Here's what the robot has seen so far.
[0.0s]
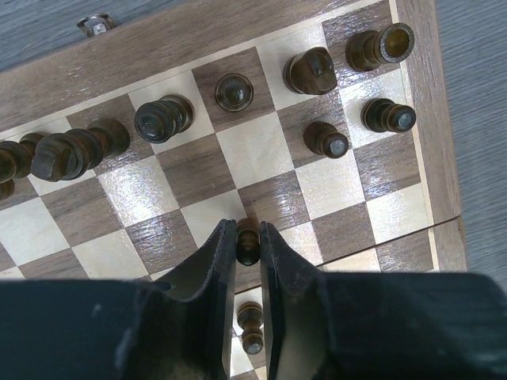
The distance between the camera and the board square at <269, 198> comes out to 15.9 cm.
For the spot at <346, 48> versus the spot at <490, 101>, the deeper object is the spot at <490, 101>.
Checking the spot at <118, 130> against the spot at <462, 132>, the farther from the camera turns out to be the spot at <462, 132>.
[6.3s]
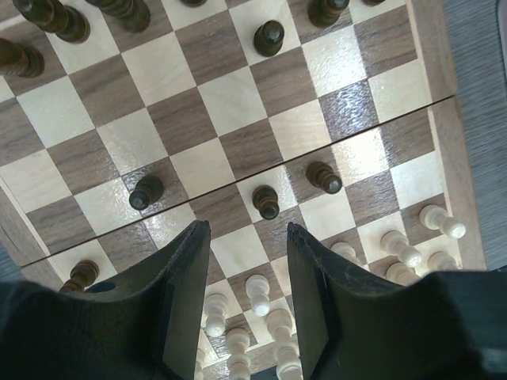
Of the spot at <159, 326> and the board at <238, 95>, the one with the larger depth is the board at <238, 95>.
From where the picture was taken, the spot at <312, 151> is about 18.6 cm away.
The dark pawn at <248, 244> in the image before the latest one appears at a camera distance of 13.6 cm.
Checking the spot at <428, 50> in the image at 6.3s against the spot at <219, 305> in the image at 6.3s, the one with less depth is the spot at <428, 50> in the image at 6.3s.
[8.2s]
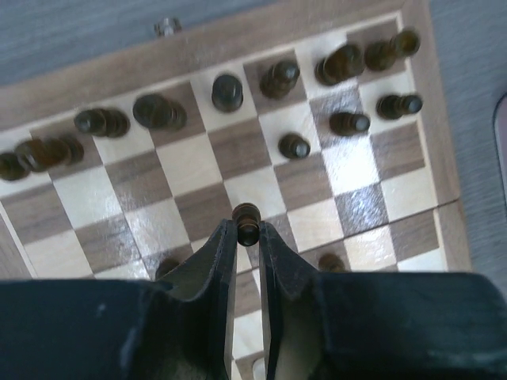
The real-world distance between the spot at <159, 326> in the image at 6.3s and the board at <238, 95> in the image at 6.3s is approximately 13.5 cm.
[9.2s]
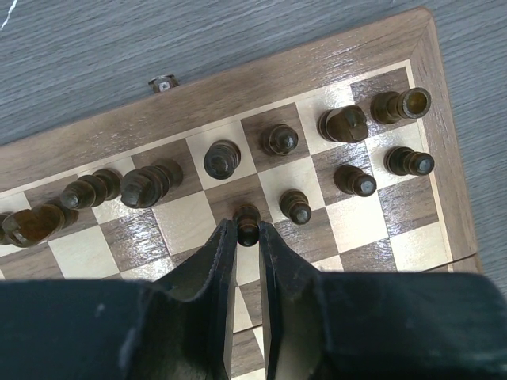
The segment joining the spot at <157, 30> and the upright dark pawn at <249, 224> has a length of 12.4 cm.
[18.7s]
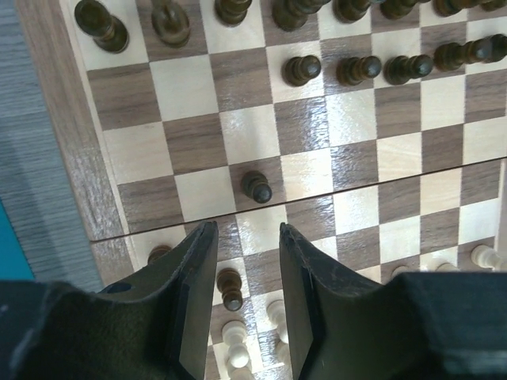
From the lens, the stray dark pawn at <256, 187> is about 15.8 cm away.
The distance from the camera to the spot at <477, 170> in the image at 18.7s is 20.7 cm.
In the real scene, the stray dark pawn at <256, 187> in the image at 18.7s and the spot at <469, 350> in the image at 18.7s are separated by 13.0 cm, point to point.
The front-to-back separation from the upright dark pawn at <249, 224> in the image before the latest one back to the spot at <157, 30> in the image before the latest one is 3.2 cm.
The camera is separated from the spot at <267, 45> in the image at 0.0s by 13.7 cm.
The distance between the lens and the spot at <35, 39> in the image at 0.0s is 15.1 cm.
